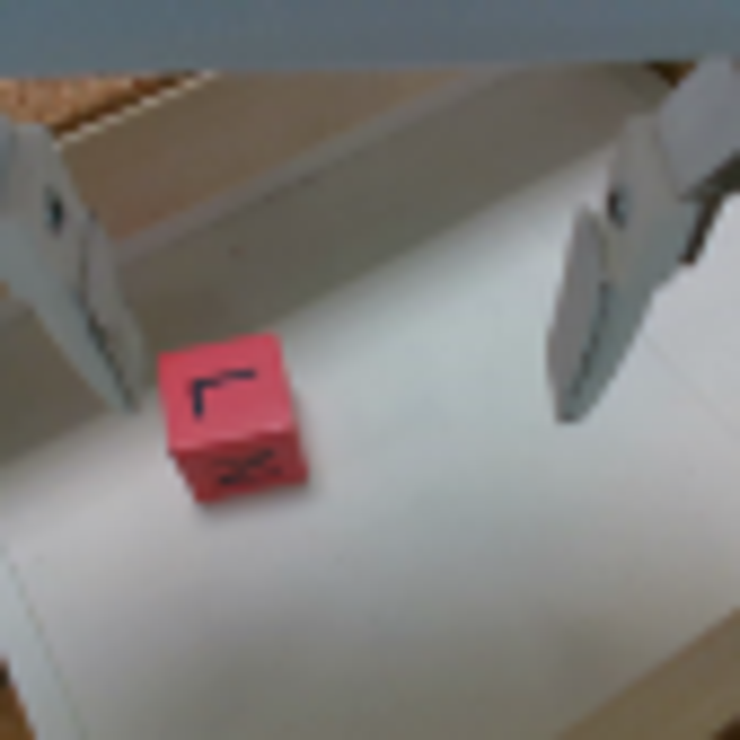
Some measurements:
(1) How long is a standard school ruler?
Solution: A standard school ruler is about 30 centimetres long.
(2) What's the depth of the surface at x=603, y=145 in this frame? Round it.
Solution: 0.34 m.
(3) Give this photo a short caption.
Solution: Red lettered cube between gripper fingers
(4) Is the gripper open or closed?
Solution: The gripper is open, with its fingers spread apart.
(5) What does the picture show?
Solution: A red cube with dark markings sits on a pale surface, with a gripper's two grey fingers above it.
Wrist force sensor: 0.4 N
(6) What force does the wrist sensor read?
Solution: 0.4 N
